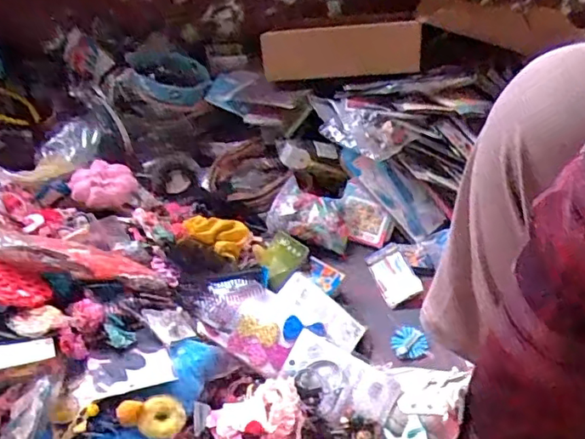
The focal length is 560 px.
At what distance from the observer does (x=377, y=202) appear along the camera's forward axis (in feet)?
3.113

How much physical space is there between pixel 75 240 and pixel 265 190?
325 mm

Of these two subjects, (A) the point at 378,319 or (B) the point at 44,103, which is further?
(B) the point at 44,103

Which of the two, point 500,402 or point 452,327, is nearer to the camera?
point 500,402

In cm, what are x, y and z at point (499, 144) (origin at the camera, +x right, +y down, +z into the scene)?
(15.2, -5.5, 41.0)

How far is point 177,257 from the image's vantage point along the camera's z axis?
0.792m

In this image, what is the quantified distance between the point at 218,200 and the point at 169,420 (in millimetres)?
398

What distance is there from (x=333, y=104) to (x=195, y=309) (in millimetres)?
442

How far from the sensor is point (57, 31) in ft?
4.282

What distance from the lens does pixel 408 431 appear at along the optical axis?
639 mm

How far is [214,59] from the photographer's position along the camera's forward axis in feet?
4.009

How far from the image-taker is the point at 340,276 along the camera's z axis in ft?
2.708

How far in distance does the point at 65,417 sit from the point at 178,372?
0.129 metres

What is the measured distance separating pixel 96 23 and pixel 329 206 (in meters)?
0.781

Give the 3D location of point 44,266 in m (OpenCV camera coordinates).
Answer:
(-0.306, 0.058, 0.690)

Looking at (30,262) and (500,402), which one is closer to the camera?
(500,402)

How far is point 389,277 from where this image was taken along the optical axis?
861 millimetres

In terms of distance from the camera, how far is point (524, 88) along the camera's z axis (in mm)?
394

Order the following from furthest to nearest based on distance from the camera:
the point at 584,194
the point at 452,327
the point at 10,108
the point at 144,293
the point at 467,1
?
the point at 467,1 → the point at 10,108 → the point at 144,293 → the point at 452,327 → the point at 584,194

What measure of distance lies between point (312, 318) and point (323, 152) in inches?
13.79

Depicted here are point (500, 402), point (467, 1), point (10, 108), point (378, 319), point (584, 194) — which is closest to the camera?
point (584, 194)

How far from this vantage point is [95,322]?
668 millimetres

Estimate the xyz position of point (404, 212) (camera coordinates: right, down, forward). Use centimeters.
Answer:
(17.9, -1.2, 89.5)
